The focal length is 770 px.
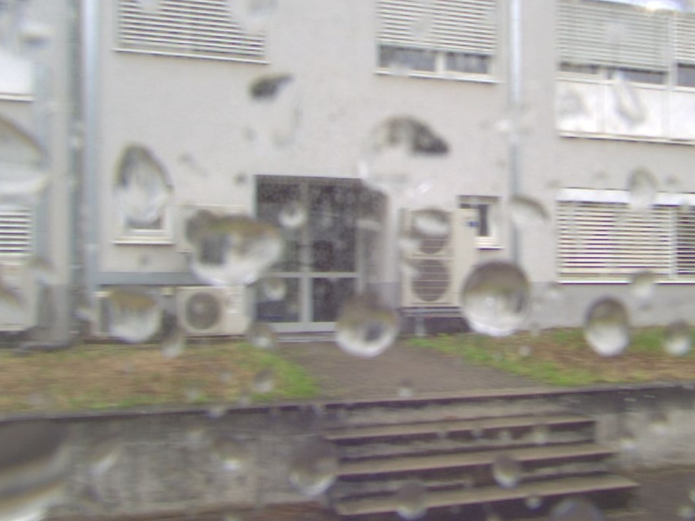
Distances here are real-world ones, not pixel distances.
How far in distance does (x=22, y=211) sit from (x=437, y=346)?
5436 millimetres

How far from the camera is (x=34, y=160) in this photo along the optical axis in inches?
399

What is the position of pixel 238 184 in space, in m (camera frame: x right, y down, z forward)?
(-1.43, -0.98, 10.67)

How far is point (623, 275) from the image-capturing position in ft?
39.4

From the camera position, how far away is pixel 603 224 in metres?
11.9

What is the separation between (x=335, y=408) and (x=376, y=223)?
6870mm

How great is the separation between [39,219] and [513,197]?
6.46m

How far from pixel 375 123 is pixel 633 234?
451 cm

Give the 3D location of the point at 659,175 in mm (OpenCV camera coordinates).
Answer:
(5041, -1327, 12032)

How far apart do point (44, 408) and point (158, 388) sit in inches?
35.0

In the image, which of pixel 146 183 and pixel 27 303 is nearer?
pixel 27 303

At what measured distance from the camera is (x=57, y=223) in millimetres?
10184

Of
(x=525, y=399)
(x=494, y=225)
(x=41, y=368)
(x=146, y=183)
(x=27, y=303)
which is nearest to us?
(x=525, y=399)

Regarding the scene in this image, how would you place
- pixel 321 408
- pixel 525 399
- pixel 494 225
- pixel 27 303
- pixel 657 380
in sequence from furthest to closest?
pixel 494 225
pixel 27 303
pixel 657 380
pixel 525 399
pixel 321 408

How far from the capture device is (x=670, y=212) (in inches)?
478

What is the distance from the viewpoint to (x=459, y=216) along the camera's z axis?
1070 cm

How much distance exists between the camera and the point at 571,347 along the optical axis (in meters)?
8.69

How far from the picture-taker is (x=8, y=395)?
5758 mm

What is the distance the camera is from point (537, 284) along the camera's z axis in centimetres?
1152

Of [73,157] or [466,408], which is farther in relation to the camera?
[73,157]

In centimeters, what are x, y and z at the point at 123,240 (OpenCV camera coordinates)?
(-286, -24, 1044)

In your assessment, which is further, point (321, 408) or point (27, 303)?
point (27, 303)

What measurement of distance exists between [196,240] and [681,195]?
25.1 ft
